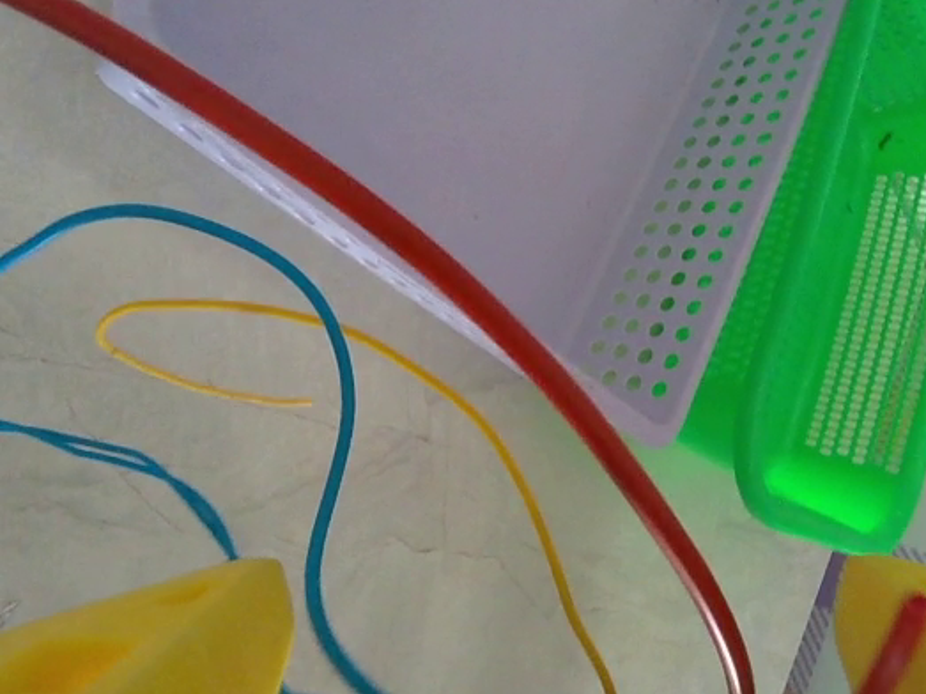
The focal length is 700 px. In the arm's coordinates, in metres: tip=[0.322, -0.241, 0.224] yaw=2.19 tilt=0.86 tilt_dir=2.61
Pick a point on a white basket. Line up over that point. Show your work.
White basket: pixel (514, 68)
Going straight down, the gripper lands at: (116, 383)
Offset right in the picture ≈ 0.172 m
Offset up in the picture ≈ 0.126 m
Picture right, in the arm's axes = (cos(yaw), sin(yaw)) = (cos(2.19), sin(2.19)) = (-0.580, 0.814)
Picture up, in the arm's axes = (-sin(yaw), cos(yaw)) = (-0.814, -0.580)
Move = offset right × picture right + offset up × picture up = 0.172 × (-0.580, 0.814) + 0.126 × (-0.814, -0.580) = (-0.202, 0.067) m
Goal = tip + move = (0.322, -0.241) + (-0.202, 0.067) = (0.120, -0.174) m
Distance to move = √((-0.202)² + 0.067²) = 0.213 m
Lined up before the move (within 0.02 m)? 0.213 ≥ 0.02, so no
